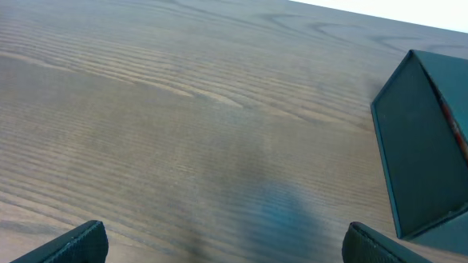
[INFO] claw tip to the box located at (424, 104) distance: 9 inches
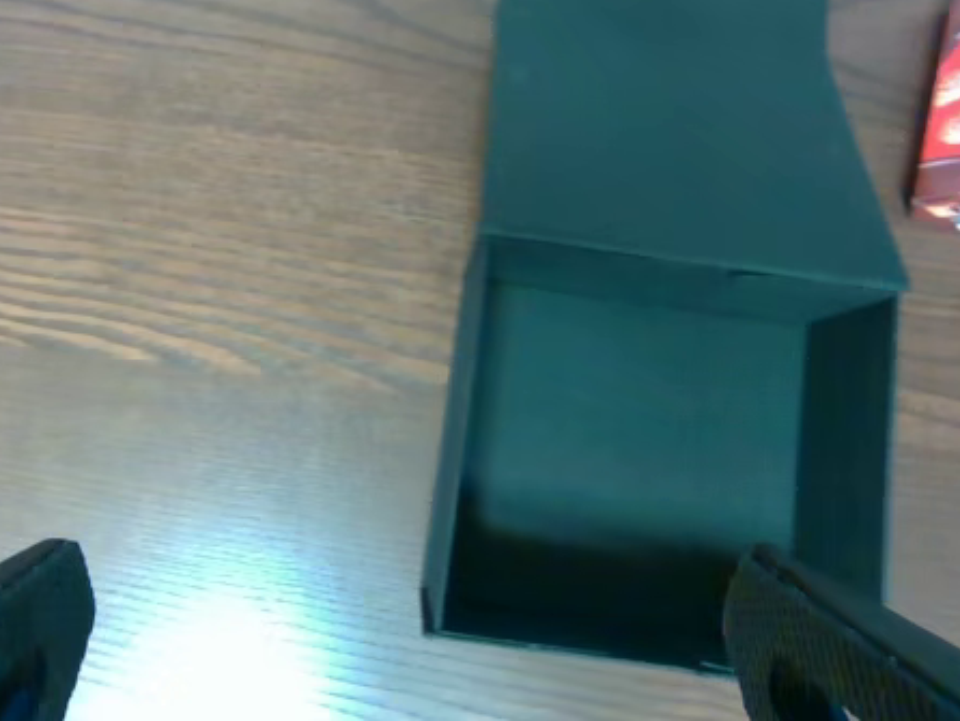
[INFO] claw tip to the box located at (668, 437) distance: 13 inches
